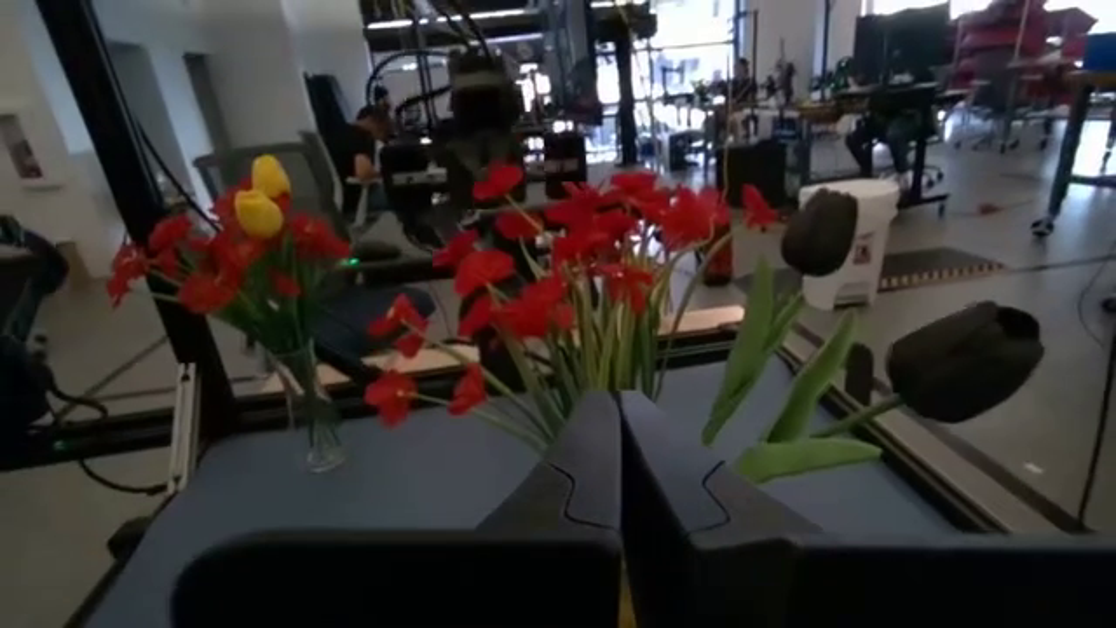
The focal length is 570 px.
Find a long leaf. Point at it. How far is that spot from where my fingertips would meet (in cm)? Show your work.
Where the fingertips would meet: pixel (618, 412), depth ≈ 10.9 cm
Long leaf: pixel (815, 375), depth ≈ 25.1 cm
Ahead = object depth - fingertip depth = 25.1 - 10.9 = 14.2 cm
Right of the fingertips ≈ 10.1 cm
Down from the fingertips ≈ 0.8 cm
Distance = √(ahead² + right² + down²) = √(14.2² + 10.1² + 0.8²) = 17.4 cm
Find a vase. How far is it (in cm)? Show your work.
Pixel: (311, 412)
Opposite edges: (288, 416), (331, 400)
Size in pixels = √((331 - 288)² + (416 - 400)²) = 46 px
Physical size ≈ 5.3 cm
Distance from the camera = focal length · physical size / size in pixels = 570 · 5.3 / 46 = 65.7 cm
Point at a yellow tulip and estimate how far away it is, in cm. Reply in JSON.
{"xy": [257, 210], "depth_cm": 47.6}
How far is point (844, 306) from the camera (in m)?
2.908
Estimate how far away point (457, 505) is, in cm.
54.9
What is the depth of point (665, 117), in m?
4.725
